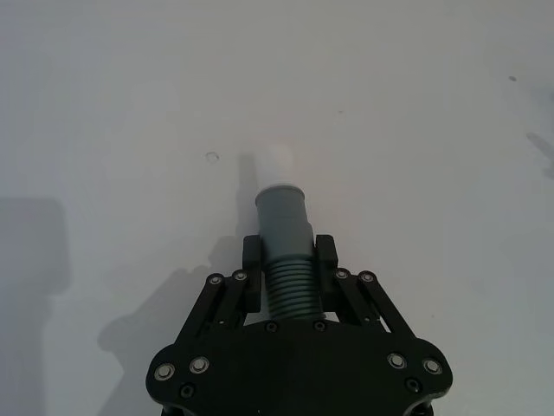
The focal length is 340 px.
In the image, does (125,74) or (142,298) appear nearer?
(142,298)

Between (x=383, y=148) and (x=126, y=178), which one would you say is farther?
(x=383, y=148)

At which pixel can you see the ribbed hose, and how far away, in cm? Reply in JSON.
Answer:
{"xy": [286, 286], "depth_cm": 14.8}

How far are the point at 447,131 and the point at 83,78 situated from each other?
0.228 metres

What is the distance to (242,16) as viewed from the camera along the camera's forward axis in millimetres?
230

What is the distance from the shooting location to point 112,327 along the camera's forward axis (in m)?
0.140

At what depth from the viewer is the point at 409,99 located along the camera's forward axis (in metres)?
0.237

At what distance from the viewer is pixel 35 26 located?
18.7 cm

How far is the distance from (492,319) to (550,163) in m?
0.140

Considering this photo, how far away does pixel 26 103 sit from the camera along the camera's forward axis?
170 mm

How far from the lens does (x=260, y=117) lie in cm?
19.9

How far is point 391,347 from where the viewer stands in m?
0.101

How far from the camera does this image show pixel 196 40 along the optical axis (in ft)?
0.695

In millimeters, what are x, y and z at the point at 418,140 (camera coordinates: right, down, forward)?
(93, -45, 222)

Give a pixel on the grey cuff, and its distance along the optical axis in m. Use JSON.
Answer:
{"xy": [282, 212], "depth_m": 0.164}

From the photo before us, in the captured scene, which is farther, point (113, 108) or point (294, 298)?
point (113, 108)

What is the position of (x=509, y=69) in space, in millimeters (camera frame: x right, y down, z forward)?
(195, -117, 282)

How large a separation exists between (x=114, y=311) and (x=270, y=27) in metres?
0.201

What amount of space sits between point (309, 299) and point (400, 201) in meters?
0.089
